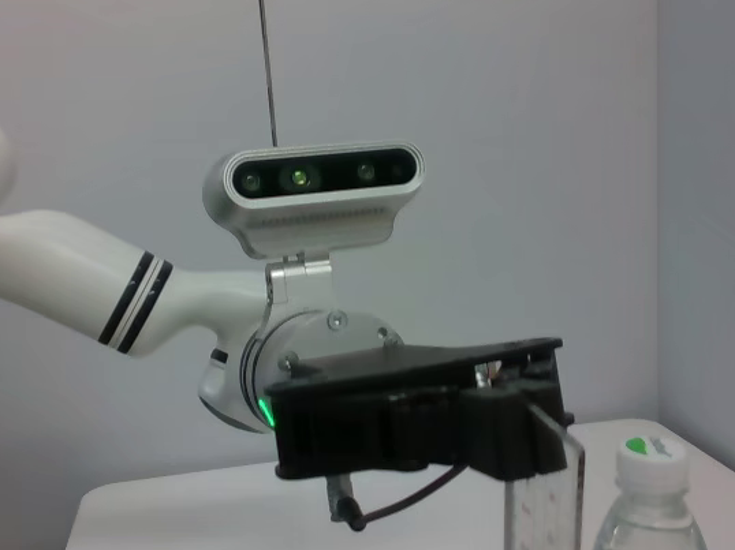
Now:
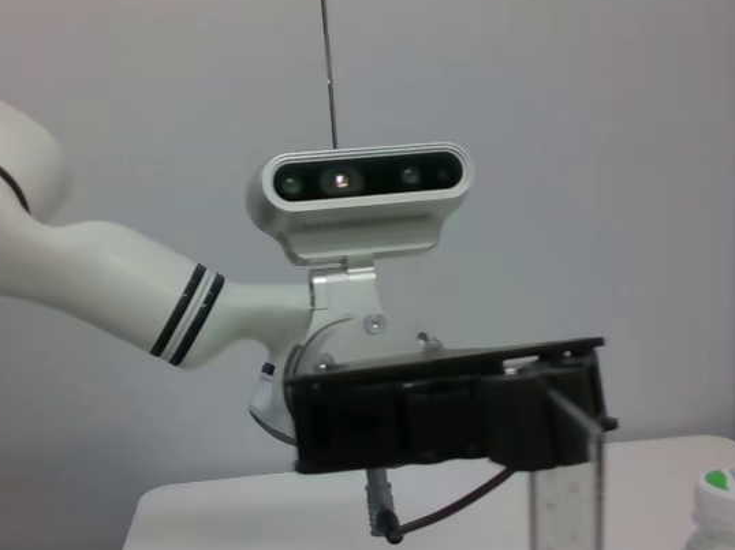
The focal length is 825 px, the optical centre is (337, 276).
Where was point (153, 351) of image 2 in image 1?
[101, 339]
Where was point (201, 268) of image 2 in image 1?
[149, 255]
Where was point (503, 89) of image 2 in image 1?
[438, 89]
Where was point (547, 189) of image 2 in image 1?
[481, 185]
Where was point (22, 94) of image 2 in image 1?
out of view
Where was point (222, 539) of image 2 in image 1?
[167, 532]
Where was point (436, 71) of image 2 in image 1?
[374, 71]
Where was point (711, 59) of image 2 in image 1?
[632, 62]
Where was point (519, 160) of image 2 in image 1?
[455, 158]
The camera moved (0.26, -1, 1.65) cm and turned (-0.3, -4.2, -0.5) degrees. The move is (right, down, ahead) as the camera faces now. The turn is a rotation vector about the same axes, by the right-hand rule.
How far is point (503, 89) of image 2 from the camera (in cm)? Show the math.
Same point in image 1: (438, 89)
Lens distortion: small
Corrected for the turn = (438, 89) rotated by (0.3, 4.2, 0.5) degrees = (502, 83)
Shift in y = 83 − 89 = -6 px, too small to triangulate
Estimated depth ≈ 78.8 cm
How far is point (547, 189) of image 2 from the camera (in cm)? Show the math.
Same point in image 1: (481, 185)
Lens distortion: small
Corrected for the turn = (481, 185) rotated by (0.3, 4.2, 0.5) degrees = (545, 181)
Shift in y = 181 − 189 = -8 px, too small to triangulate
Estimated depth ≈ 81.2 cm
